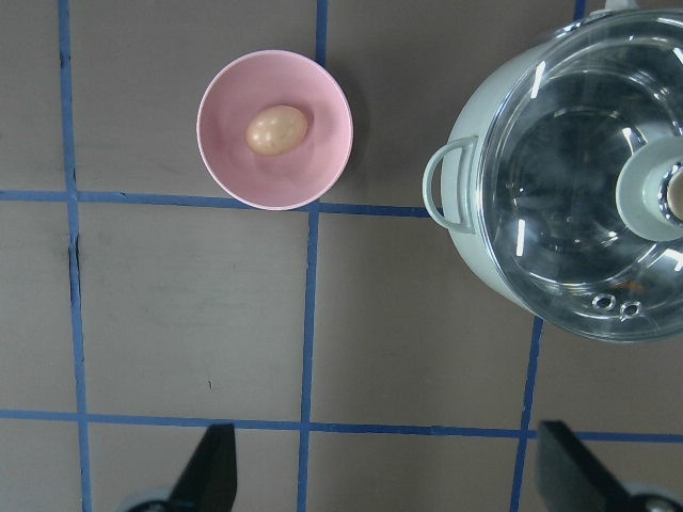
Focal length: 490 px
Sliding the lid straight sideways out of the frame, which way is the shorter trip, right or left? right
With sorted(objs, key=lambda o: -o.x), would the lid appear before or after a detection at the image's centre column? before
